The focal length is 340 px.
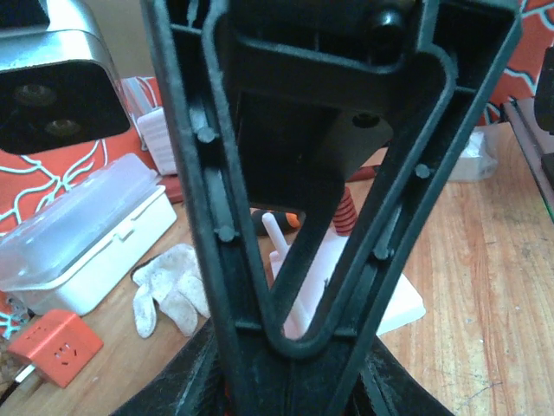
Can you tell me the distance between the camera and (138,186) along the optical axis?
0.595 meters

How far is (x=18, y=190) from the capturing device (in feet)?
1.931

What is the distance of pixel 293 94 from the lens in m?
0.065

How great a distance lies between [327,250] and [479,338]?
0.170 m

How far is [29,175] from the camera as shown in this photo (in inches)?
23.87

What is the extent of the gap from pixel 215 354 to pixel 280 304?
0.053 meters

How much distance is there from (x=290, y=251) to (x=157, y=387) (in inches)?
3.06

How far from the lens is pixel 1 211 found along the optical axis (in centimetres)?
56.2

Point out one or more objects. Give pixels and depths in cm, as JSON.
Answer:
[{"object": "orange block", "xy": [52, 346], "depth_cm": 36.1}]

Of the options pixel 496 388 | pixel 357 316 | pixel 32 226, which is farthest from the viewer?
pixel 32 226

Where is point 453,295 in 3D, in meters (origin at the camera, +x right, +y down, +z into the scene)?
(0.146, 0.071, 0.287)

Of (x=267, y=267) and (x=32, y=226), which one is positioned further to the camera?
(x=32, y=226)

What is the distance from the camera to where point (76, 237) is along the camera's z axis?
0.481m

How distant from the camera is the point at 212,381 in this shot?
0.225 ft

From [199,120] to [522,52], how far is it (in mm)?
655

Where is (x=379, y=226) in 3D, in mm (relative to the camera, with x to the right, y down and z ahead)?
(16, 2, 56)

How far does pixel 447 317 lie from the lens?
10.71 inches

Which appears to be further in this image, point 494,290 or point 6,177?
point 6,177
